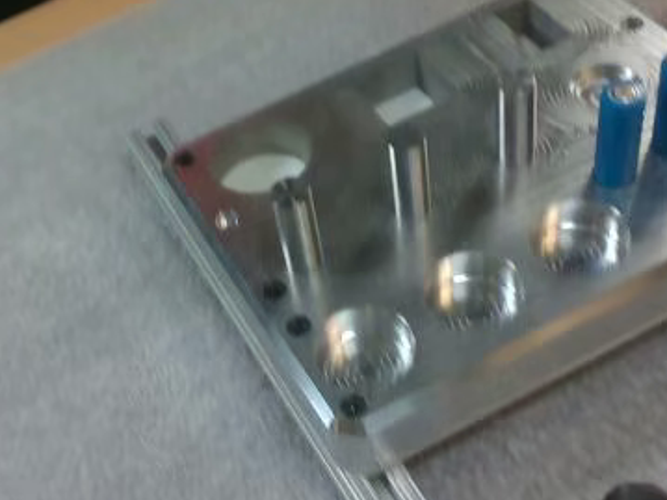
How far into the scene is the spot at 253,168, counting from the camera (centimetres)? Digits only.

55.9

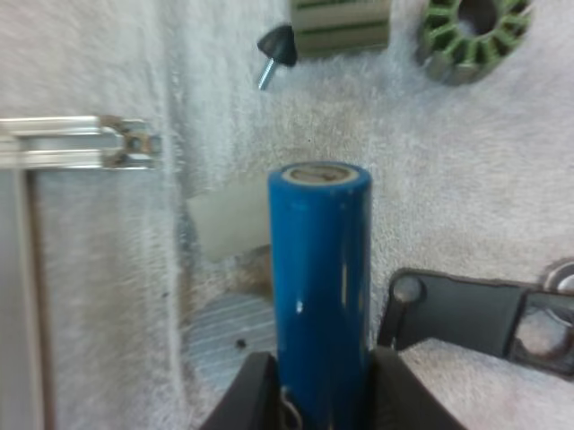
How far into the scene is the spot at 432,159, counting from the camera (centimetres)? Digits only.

26.0

